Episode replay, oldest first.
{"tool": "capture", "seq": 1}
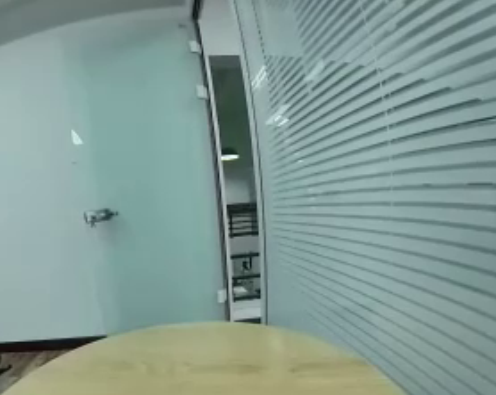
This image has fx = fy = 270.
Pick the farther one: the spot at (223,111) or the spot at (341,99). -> the spot at (223,111)
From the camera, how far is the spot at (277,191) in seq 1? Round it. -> about 33 inches
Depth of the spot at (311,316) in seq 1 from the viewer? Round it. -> about 26 inches
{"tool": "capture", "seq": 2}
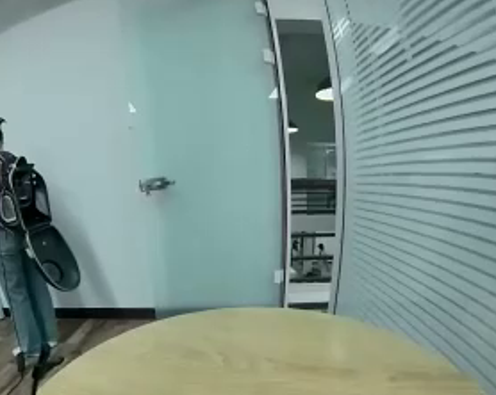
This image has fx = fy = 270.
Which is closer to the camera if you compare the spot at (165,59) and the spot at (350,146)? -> the spot at (350,146)
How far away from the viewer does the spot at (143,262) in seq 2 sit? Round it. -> about 67 inches
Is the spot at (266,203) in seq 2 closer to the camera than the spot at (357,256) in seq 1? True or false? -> false
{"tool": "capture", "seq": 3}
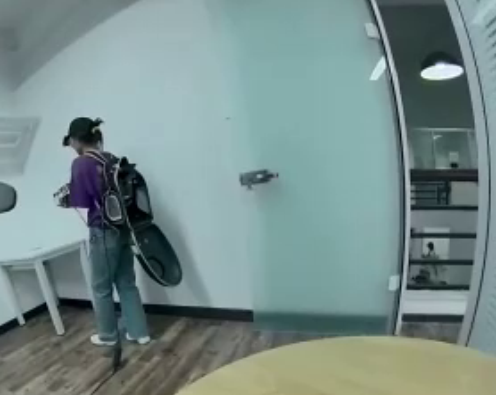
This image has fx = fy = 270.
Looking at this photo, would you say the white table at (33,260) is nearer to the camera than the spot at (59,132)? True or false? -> true
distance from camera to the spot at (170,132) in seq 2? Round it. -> about 66 inches
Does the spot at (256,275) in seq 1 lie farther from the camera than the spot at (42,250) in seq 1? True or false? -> true
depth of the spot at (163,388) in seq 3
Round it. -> about 43 inches
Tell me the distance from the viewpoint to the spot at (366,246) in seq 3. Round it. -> about 61 inches
